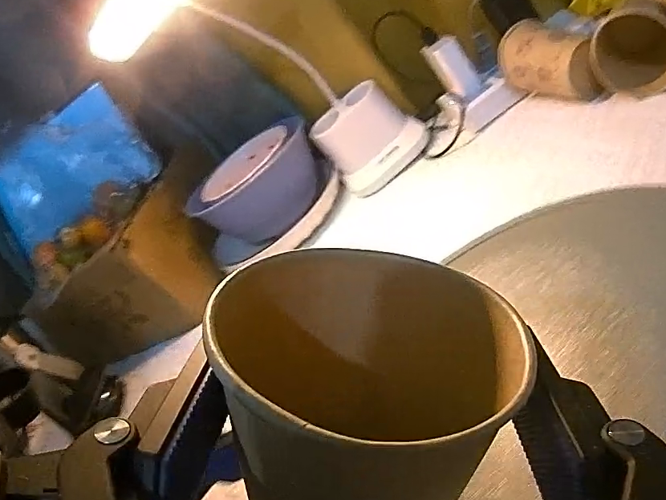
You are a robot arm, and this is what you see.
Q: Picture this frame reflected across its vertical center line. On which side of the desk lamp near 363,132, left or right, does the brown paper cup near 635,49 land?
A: left
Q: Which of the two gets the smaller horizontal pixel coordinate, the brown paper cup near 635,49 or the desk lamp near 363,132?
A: the desk lamp
